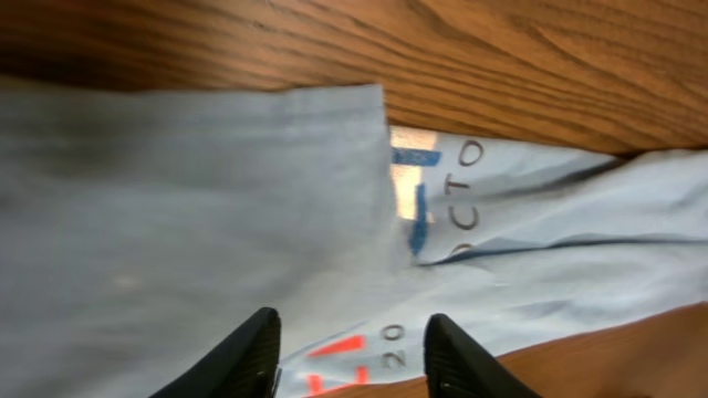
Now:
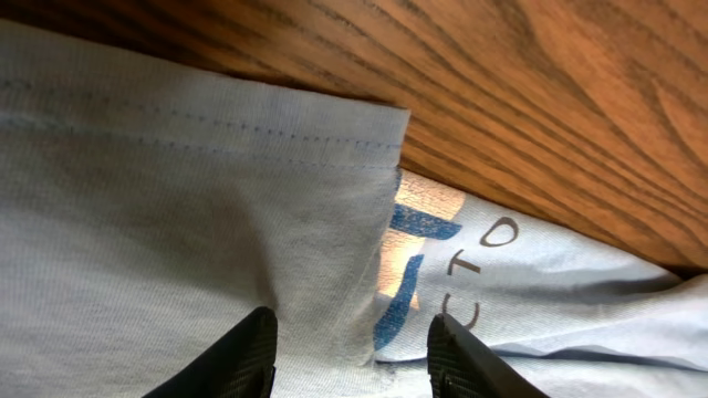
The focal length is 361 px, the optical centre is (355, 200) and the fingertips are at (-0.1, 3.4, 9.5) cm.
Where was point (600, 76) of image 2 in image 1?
[494, 31]
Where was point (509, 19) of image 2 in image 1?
[422, 14]
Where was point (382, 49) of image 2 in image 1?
[353, 53]
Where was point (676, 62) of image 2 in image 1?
[540, 7]
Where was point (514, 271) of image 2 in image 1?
[494, 181]
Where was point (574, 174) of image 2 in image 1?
[508, 99]
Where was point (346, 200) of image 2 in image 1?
[359, 152]
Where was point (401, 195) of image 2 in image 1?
[393, 140]
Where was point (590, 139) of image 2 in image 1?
[507, 73]
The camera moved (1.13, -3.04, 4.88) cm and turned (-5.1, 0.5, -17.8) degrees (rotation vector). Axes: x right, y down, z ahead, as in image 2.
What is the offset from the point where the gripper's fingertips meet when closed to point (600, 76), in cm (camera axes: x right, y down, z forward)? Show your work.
In image 1: (494, 31)
Lens distortion: small
Corrected for the turn = (494, 31) rotated by (5.1, -0.5, 17.8) degrees = (548, 45)
Disparity in x = 548 - 600 = -52 px
Pixels from centre = 548 - 355 = 193 px
Depth = (focal length * move right - pixels from centre * move ahead) / disparity = (361 * 1.13 - 193 * 4.88) / (-52) = (407.93 - 941.84) / (-52) = -533.91 / (-52) = 10.3 cm
Right of the camera = (x - centre x) * depth / focal length = (600 - 355) * 10.3 / 361 = 7.0 cm
Down from the camera = (y - centre y) * depth / focal length = (76 - 200) * 10.3 / 361 = -3.5 cm
Offset = (right, down, depth) - fingertips = (7.0, -3.5, 10.3) - (-0.1, 3.4, 9.5) = (7.1, -6.9, 0.8) cm
Between the fingers? no
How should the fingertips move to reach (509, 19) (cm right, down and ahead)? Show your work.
In image 1: (422, 14)
Lens distortion: small
Corrected for the turn = (422, 14) rotated by (5.1, -0.5, 17.8) degrees = (483, 3)
Disparity in x = 483 - 509 = -26 px
Pixels from centre = 483 - 355 = 128 px
Depth = (focal length * move right - pixels from centre * move ahead) / disparity = (361 * 1.13 - 128 * 4.88) / (-26) = (407.93 - 624.64) / (-26) = -216.71 / (-26) = 8.3 cm
Right of the camera = (x - centre x) * depth / focal length = (509 - 355) * 8.3 / 361 = 3.5 cm
Down from the camera = (y - centre y) * depth / focal length = (19 - 200) * 8.3 / 361 = -4.2 cm
Offset = (right, down, depth) - fingertips = (3.5, -4.2, 8.3) - (-0.1, 3.4, 9.5) = (3.6, -7.6, -1.2) cm
Between the fingers? no
